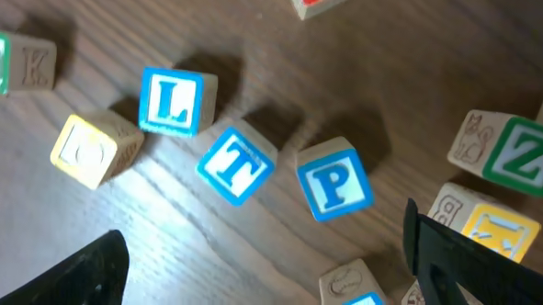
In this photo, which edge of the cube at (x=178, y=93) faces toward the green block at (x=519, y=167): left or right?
Right.
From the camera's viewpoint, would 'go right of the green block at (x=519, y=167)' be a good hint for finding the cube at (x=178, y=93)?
No.
